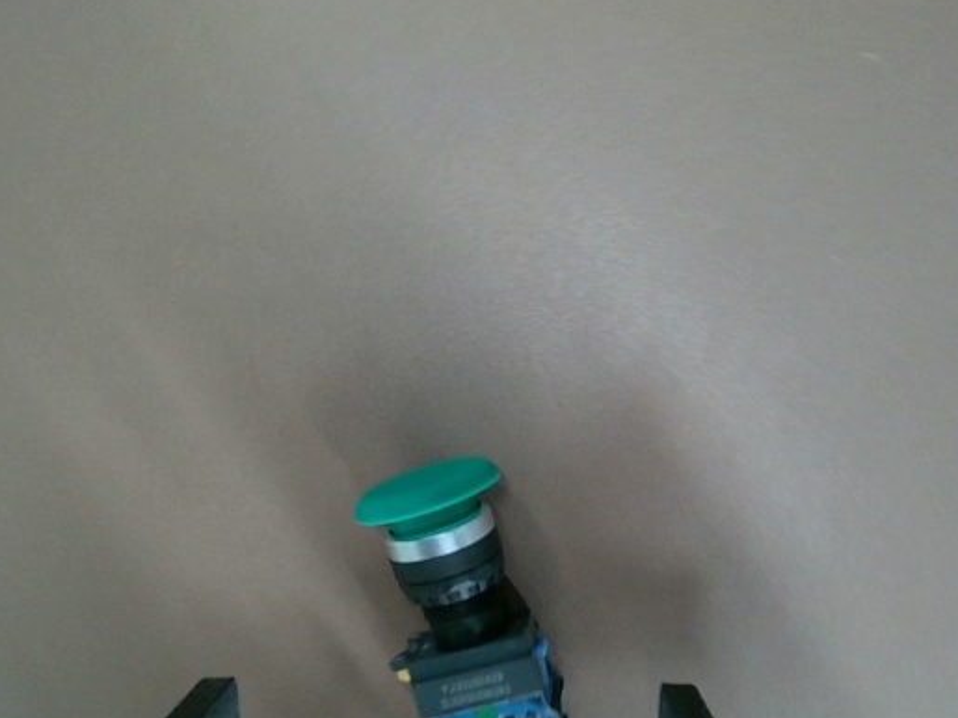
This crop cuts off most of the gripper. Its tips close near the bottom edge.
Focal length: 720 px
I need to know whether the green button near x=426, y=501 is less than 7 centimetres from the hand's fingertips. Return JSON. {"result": true}
